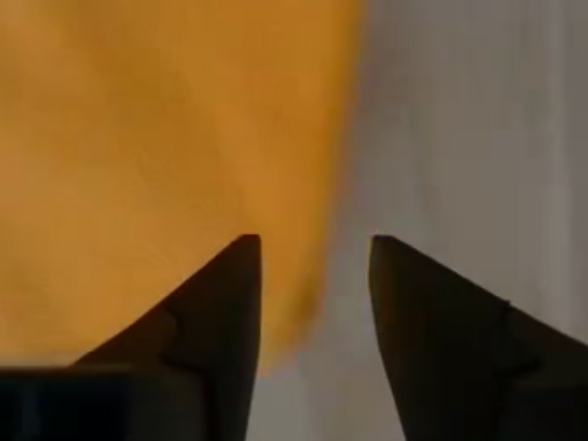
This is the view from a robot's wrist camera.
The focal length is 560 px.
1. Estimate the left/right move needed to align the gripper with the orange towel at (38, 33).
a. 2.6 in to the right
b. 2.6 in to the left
b. 2.6 in to the left
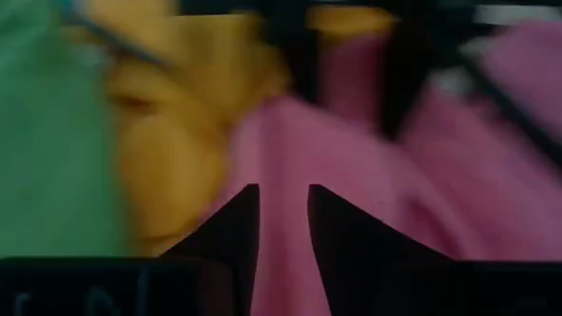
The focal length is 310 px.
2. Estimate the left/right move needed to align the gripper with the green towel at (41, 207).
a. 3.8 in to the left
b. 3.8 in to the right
a. 3.8 in to the left
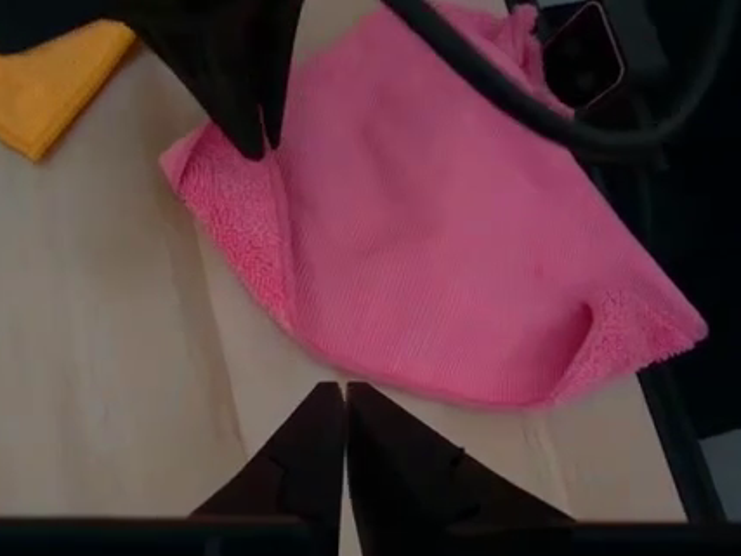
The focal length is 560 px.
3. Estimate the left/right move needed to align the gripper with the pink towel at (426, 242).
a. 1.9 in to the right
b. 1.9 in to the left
a. 1.9 in to the right
